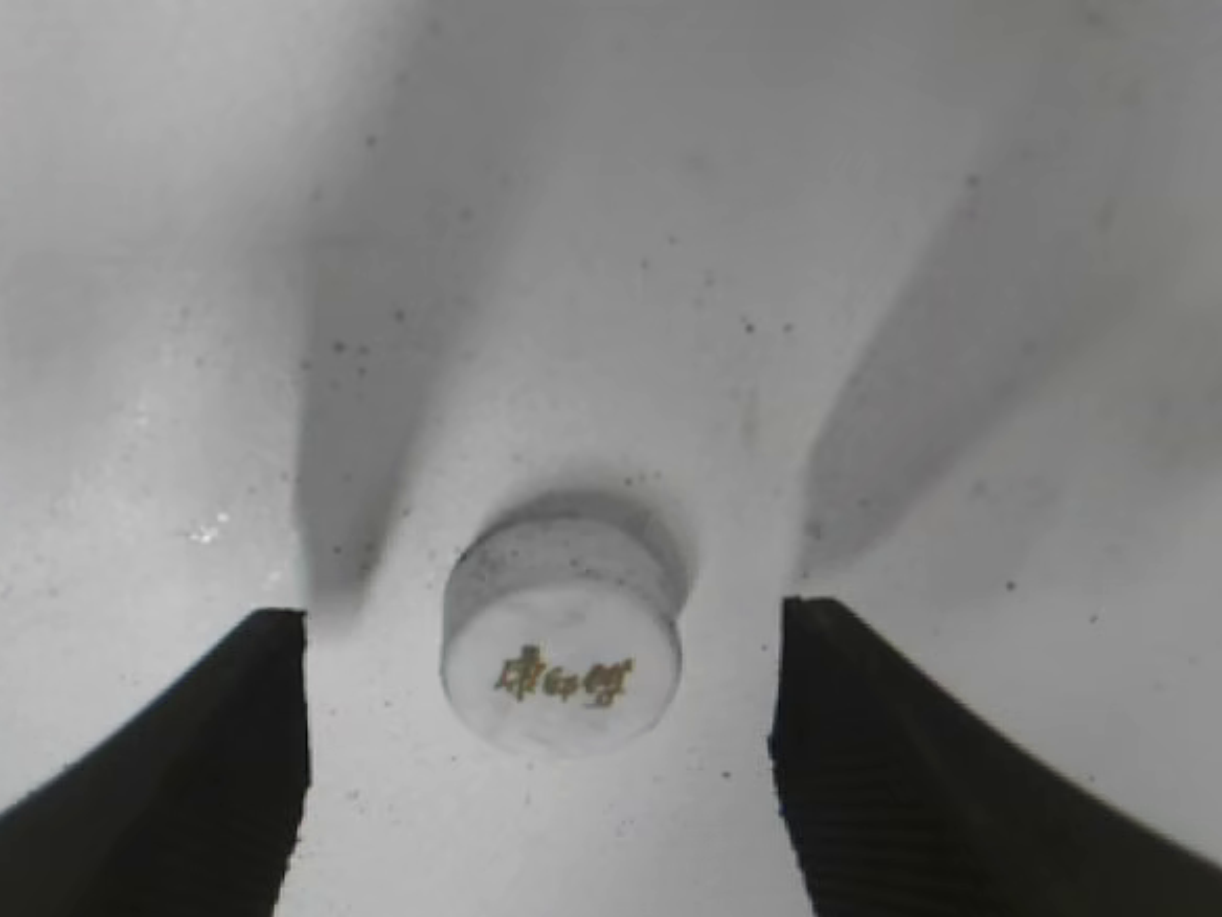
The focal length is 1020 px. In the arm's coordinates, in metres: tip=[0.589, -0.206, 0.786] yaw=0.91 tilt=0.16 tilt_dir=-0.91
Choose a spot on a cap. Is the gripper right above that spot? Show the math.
Cap: at (561, 639)
Where the gripper would land: (547, 680)
Gap right in the image: about 0.002 m
Gap up in the image: about 0.008 m
Image right, in the arm's axes = (cos(yaw), sin(yaw)) = (cos(0.91), sin(0.91)) = (0.614, 0.790)
Image up, in the arm's axes = (-sin(yaw), cos(yaw)) = (-0.790, 0.614)
Move = gap right * image right + gap up * image up = 0.002 * (0.614, 0.790) + 0.008 * (-0.790, 0.614) = (-0.005, 0.006) m
Goal = tip + move = (0.589, -0.206) + (-0.005, 0.006) = (0.584, -0.200) m
Length of the move = sqrt((-0.005)^2 + 0.006^2) = 0.008 m
Lined up (within 0.02 m)? 0.008 < 0.02, so yes
